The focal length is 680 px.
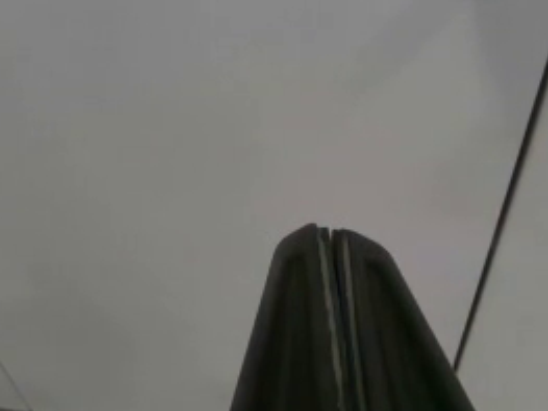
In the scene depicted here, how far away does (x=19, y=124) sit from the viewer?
39.6cm

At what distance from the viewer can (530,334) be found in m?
0.448

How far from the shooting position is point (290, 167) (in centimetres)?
38.6

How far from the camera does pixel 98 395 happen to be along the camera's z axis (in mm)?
614

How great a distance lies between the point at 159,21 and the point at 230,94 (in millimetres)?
50

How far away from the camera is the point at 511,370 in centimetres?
47.9

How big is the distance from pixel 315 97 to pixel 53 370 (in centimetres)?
38.1

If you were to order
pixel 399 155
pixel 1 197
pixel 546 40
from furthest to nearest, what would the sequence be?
pixel 1 197
pixel 399 155
pixel 546 40

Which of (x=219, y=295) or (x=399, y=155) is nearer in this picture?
(x=399, y=155)

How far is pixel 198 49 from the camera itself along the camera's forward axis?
1.122 feet

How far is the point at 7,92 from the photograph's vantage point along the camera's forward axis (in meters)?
0.381

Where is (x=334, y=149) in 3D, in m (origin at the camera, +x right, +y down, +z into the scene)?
(0.032, -0.030, 0.373)

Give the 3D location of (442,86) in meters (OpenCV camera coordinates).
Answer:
(0.081, -0.056, 0.334)

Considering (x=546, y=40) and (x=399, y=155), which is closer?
(x=546, y=40)

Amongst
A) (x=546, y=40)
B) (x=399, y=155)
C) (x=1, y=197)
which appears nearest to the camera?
(x=546, y=40)

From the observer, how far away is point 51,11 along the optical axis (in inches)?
13.40

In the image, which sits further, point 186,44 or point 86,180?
point 86,180

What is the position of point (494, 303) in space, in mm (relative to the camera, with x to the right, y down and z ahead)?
(142, 63, 434)

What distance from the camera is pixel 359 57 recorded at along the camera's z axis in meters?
0.331

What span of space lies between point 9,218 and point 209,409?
0.832ft

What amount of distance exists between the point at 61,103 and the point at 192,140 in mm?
74

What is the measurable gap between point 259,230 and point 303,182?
0.051 m

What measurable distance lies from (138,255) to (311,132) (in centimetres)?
16.3
